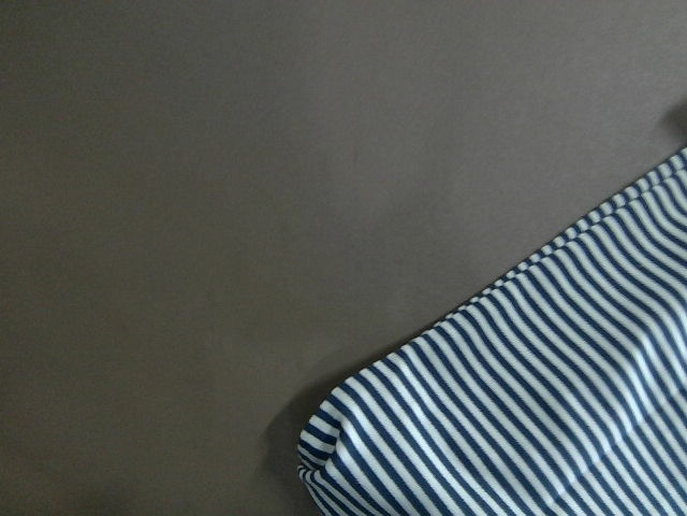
point column 582, row 55 distance to camera (cm) ... 20.7
point column 75, row 407 range from camera (cm) ... 19.1
point column 38, row 416 depth estimate (cm) ... 19.0
